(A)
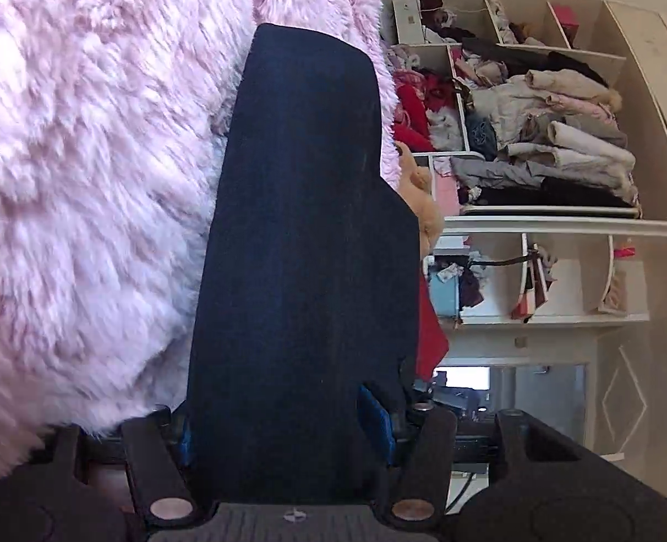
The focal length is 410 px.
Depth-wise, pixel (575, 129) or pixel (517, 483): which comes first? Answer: pixel (517, 483)
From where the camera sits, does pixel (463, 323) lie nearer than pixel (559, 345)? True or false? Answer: true
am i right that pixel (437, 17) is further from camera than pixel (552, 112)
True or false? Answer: true
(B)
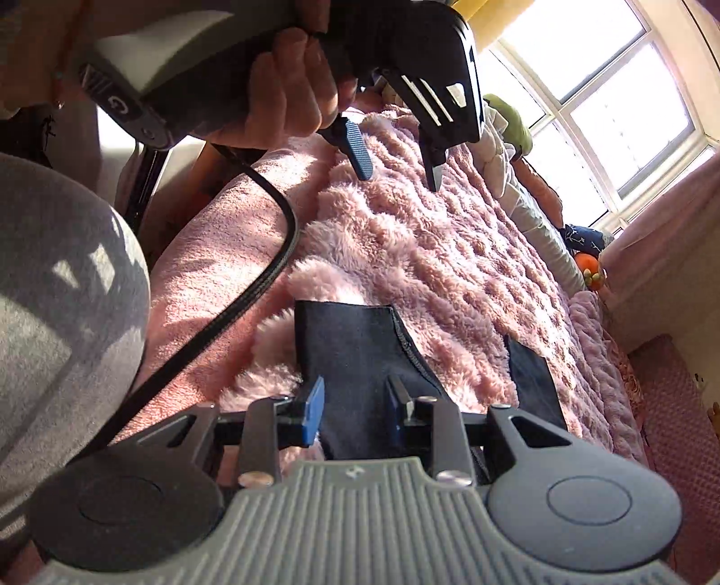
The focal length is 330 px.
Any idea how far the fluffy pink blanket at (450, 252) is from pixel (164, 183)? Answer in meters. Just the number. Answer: 0.45
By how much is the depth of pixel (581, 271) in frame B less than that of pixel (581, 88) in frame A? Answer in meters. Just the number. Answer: 0.36
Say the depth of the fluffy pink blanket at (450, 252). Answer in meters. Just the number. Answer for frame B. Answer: 0.43
